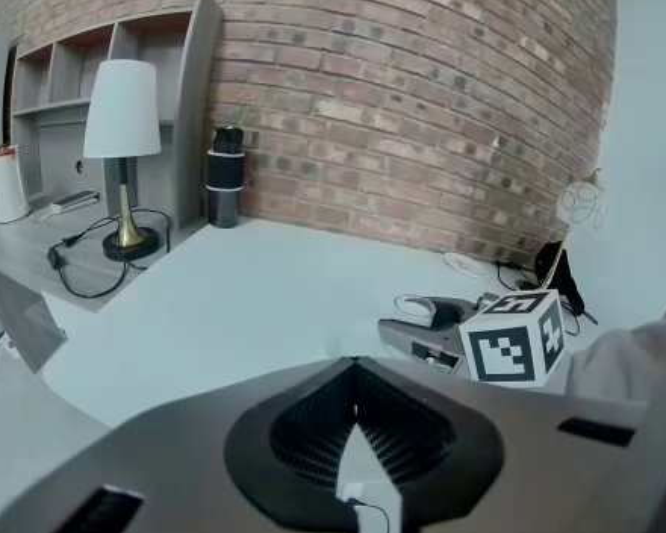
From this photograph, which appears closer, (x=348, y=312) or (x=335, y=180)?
(x=348, y=312)

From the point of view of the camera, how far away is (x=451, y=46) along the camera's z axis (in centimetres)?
41.2

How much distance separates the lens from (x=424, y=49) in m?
0.427

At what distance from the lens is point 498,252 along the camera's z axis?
2.362ft

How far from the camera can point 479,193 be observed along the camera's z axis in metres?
0.619

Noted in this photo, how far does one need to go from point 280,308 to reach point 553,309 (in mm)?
357

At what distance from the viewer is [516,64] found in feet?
1.333

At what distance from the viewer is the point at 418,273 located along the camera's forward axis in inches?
22.30

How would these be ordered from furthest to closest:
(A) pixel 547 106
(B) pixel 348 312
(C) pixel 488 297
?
1. (A) pixel 547 106
2. (B) pixel 348 312
3. (C) pixel 488 297

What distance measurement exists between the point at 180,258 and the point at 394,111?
0.624 meters

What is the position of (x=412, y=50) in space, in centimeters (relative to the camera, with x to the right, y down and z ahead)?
(19.8, -56.7, 43.2)

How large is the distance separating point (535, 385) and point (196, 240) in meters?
0.632

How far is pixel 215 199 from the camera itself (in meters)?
0.526

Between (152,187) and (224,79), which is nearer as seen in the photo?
(224,79)

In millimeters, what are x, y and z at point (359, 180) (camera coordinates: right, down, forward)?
(73, -243, 618)

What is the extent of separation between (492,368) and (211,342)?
0.325m

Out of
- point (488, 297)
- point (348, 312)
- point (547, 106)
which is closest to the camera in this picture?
point (488, 297)

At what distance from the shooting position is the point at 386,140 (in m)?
0.559

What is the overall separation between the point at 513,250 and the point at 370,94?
0.747 metres

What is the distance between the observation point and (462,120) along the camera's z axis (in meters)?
0.516

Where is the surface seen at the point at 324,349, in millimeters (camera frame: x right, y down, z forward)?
(-13, 117, 317)

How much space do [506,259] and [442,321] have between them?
0.686 m

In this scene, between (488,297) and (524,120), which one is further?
(524,120)
